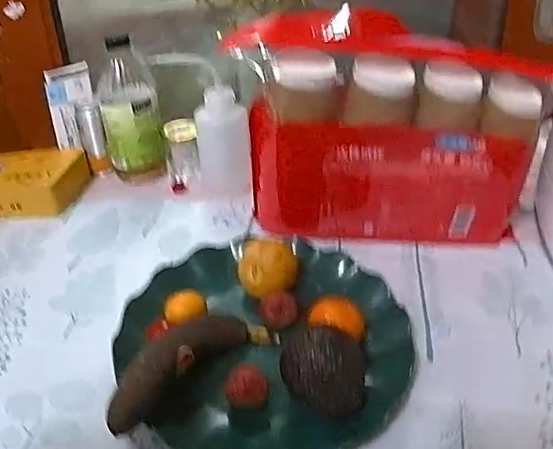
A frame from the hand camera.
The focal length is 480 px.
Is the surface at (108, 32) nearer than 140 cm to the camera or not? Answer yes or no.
yes
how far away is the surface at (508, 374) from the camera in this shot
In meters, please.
0.360 m
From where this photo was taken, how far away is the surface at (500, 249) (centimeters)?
50.1 cm
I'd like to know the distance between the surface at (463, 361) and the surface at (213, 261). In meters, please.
0.243 m
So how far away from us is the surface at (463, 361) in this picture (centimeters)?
37.3 cm
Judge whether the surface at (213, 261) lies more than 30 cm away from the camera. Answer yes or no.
yes
